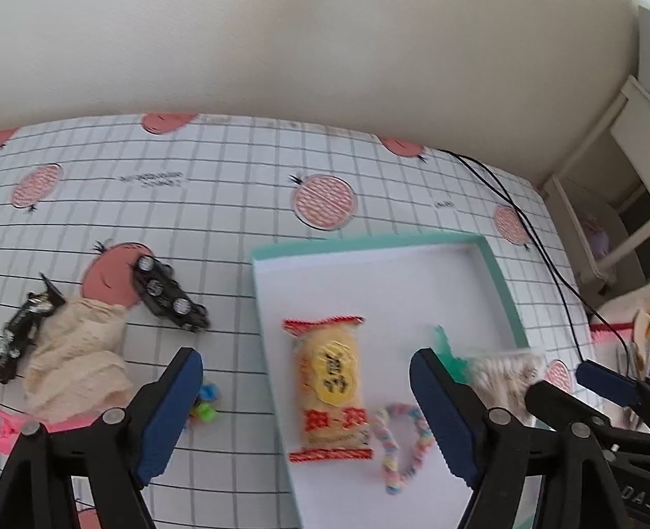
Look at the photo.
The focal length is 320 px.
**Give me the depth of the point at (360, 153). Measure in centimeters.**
35.4 centimeters

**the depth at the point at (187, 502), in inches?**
6.1 inches

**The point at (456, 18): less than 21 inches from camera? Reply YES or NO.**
YES

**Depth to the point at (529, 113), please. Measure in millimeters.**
378 millimeters

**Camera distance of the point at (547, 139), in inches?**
16.4 inches

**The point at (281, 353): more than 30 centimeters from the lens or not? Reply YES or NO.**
NO

